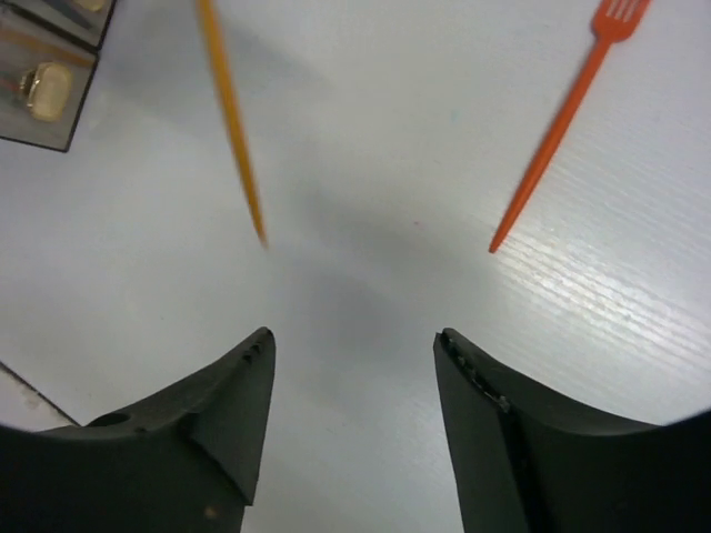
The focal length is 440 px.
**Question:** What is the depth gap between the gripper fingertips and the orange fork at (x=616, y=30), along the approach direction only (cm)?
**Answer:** Around 16.9 cm forward.

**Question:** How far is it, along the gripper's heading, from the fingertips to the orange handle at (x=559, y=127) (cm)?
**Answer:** Looks like 13.8 cm.

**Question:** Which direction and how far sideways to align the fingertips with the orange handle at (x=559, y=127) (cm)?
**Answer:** 11.8 cm to the right or so.

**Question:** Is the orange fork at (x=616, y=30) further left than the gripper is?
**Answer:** no

